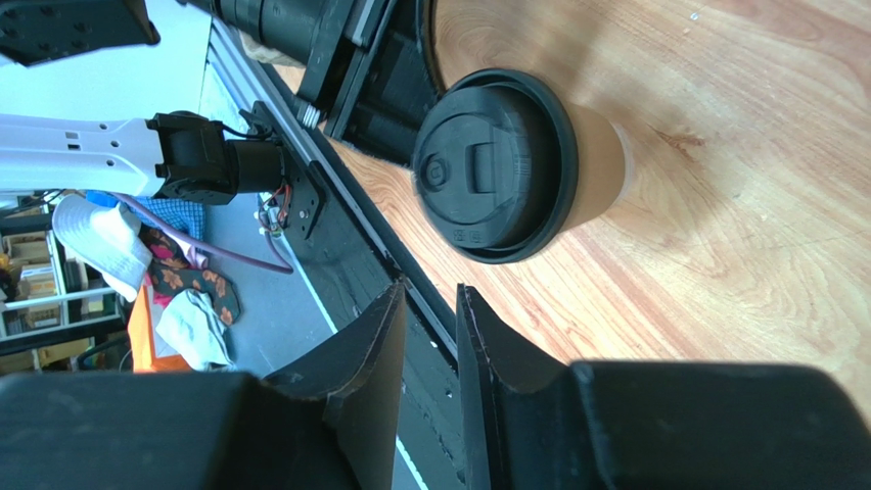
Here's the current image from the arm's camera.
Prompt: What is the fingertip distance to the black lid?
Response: 6.6 cm

